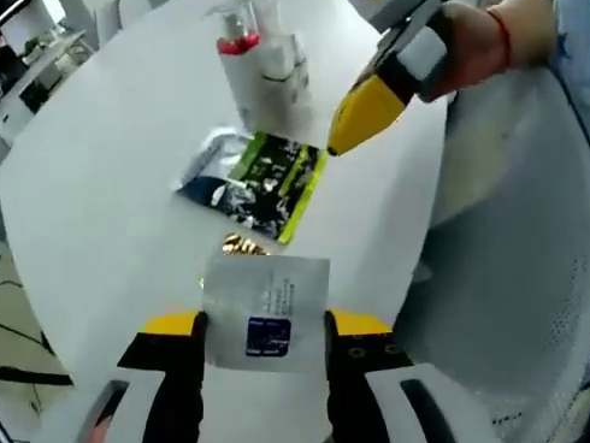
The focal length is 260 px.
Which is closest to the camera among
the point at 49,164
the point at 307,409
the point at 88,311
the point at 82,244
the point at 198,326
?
the point at 198,326

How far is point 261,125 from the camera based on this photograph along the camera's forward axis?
289mm

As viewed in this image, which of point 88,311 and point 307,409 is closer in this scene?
point 307,409

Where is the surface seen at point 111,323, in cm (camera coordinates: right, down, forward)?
(-20.4, 12.4, 22.0)

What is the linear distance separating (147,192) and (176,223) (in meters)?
0.071

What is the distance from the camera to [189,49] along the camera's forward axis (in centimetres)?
44.2

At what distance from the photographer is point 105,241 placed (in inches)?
10.37

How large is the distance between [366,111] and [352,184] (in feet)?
0.468

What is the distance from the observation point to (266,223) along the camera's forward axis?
0.255 metres

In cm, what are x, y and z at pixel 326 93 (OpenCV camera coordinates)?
(4.9, -18.0, 32.8)

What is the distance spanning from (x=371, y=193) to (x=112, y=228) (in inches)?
12.54

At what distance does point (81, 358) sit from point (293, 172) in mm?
355

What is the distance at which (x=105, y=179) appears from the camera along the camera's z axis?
0.306 metres

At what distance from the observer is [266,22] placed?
0.657 ft

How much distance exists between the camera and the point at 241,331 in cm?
12.0

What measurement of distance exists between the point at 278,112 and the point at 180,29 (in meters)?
0.576

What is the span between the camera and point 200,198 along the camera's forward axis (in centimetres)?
27.0

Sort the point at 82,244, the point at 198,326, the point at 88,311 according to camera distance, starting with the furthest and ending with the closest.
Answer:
1. the point at 82,244
2. the point at 88,311
3. the point at 198,326

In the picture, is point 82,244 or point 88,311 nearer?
point 88,311

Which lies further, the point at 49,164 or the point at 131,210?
the point at 49,164

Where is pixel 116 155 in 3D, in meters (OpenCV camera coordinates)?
(-0.283, -0.100, 0.324)

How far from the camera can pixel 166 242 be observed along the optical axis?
0.842 ft

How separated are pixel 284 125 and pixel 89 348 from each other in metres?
0.371
